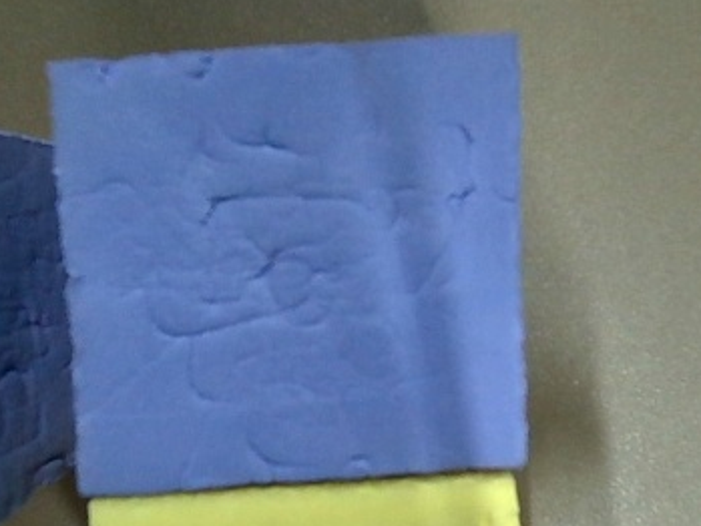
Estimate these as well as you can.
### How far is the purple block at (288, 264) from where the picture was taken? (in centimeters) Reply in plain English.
The purple block at (288, 264) sits about 10.4 cm away.

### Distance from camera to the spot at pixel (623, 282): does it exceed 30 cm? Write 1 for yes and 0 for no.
0

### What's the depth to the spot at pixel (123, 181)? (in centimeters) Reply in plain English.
Roughly 10.4 cm from the viewpoint.

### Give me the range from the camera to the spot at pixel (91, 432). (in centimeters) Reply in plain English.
I'd say 10.5 cm.

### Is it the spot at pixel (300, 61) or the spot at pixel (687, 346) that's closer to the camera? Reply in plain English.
That would be the spot at pixel (300, 61).

